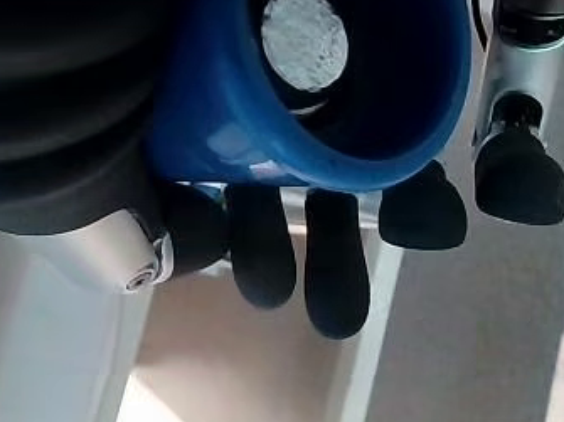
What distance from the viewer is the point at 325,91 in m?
0.082

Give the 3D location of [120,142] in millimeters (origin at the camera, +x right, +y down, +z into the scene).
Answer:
(-22, -9, 78)

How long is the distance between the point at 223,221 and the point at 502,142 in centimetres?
6.7

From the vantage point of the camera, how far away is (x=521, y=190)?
4.52 inches

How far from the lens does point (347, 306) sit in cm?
12.0

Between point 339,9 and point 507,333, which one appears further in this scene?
point 507,333

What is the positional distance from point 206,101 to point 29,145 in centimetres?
2.1

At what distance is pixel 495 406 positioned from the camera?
1.830 feet

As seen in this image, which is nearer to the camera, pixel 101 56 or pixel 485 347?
pixel 101 56

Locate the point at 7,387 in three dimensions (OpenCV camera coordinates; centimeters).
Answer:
(-13.4, 8.8, 27.3)

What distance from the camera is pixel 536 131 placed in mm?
124

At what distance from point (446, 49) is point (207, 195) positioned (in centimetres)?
6.3

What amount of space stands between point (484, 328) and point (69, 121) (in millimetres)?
612

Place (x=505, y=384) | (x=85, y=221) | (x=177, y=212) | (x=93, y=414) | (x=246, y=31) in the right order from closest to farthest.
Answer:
(x=246, y=31)
(x=85, y=221)
(x=177, y=212)
(x=93, y=414)
(x=505, y=384)

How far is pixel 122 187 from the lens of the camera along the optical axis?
0.289 feet

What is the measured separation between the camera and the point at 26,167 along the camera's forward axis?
0.073 metres

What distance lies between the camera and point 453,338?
2.054ft

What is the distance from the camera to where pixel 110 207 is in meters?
0.089

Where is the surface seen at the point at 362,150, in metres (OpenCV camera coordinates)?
(0.012, -0.009, 0.078)

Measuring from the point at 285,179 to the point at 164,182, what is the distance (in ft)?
0.113

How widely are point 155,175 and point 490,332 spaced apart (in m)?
0.578

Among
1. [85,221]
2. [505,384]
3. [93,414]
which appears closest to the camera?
[85,221]

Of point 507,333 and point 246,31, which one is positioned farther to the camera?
point 507,333
